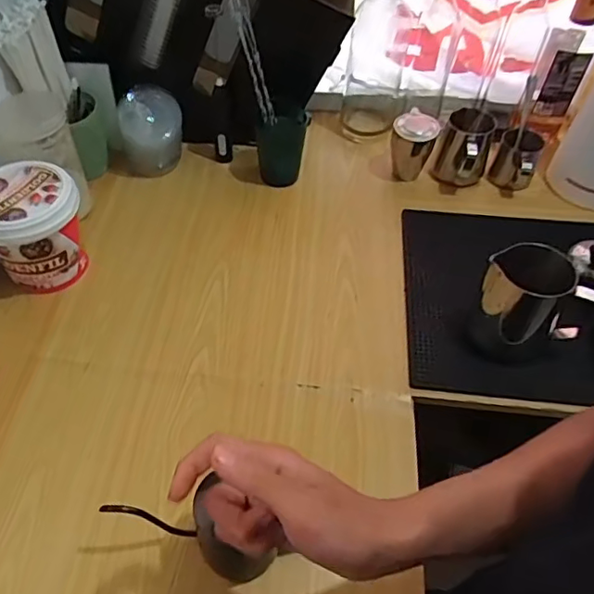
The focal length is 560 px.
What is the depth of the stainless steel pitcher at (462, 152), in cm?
81.9
